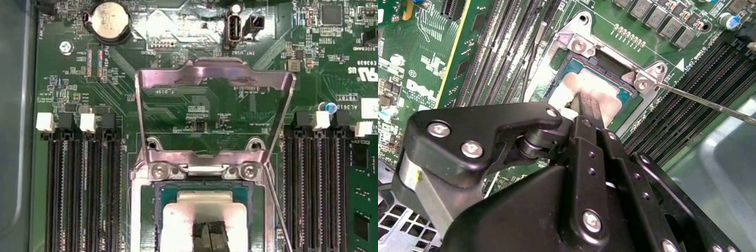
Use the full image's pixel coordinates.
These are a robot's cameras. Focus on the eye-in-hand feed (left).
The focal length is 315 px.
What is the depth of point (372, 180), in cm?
14.6
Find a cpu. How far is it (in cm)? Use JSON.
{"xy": [180, 214], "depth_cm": 15.8}
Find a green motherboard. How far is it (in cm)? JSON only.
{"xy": [65, 83], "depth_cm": 16.8}
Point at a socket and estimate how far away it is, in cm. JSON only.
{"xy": [206, 167], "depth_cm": 16.3}
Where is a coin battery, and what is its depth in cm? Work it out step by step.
Pixel: (109, 20)
Edges: (98, 4), (119, 44)
Apparent size = √((119 − 98)² + (44 − 4)²) = 45 px
True size ≈ 2.3 cm
Depth = focal length × true size / apparent size = 315 × 2.3 / 45 = 16.1 cm
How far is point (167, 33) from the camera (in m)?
0.172
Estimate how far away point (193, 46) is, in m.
0.172
